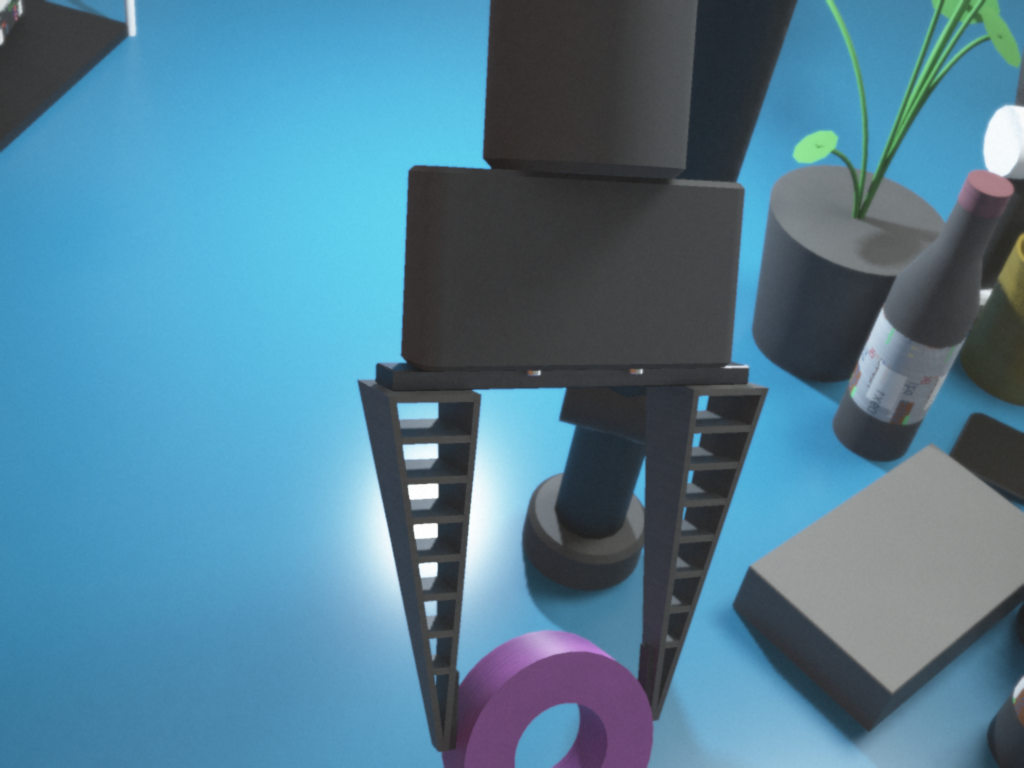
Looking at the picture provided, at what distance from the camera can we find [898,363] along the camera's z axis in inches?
35.65

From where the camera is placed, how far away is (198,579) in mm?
796

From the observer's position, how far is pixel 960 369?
3.484 feet

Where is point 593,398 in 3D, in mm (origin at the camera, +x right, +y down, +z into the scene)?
(46, 8, 736)

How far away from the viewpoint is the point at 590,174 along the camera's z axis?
369 mm

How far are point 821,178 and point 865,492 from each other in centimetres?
26.7

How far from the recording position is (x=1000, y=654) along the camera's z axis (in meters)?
0.85

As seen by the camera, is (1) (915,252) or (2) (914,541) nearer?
(2) (914,541)

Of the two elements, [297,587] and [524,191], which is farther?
[297,587]

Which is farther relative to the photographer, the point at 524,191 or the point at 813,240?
the point at 813,240

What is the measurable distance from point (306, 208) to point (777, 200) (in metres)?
0.39

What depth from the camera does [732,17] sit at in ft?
1.73

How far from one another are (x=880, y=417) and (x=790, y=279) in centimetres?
12.2

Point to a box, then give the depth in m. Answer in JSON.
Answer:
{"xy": [891, 583], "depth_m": 0.821}

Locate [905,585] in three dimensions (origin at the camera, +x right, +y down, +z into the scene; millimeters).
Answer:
(251, 128, 822)

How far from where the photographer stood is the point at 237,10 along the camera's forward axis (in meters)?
1.32

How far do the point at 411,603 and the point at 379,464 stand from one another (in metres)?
0.04

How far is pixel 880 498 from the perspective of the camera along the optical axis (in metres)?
0.88
